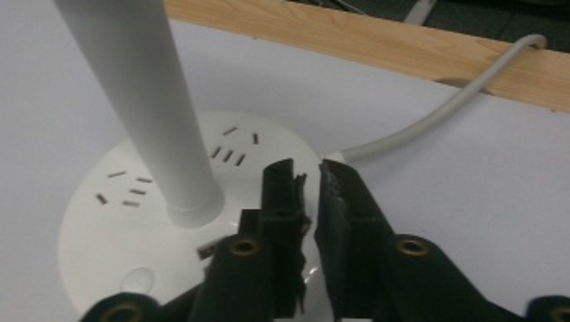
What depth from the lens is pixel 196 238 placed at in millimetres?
138

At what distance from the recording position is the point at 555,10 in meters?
1.53

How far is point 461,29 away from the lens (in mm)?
1496

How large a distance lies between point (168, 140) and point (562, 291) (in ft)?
0.55

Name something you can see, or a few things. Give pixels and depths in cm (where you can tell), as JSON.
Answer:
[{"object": "stem", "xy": [136, 90], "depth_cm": 9.4}, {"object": "cable", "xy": [451, 105]}]

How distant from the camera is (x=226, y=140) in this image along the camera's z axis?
171 millimetres

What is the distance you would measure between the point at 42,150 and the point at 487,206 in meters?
0.25

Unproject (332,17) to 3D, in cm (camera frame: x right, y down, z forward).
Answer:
(4.3, -13.2, 33.7)

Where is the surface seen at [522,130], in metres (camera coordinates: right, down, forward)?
(0.135, -0.017, 0.210)

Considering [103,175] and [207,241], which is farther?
[103,175]

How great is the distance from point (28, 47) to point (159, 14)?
10.93 inches

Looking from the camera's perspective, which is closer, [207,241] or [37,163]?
[207,241]

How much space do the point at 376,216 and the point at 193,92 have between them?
0.646 feet

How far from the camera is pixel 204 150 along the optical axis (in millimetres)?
126

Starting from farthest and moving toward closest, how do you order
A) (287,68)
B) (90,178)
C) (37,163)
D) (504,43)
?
(504,43)
(287,68)
(37,163)
(90,178)

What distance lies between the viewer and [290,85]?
243 mm

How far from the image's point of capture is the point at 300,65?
25.7 centimetres

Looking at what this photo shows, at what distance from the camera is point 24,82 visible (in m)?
0.26
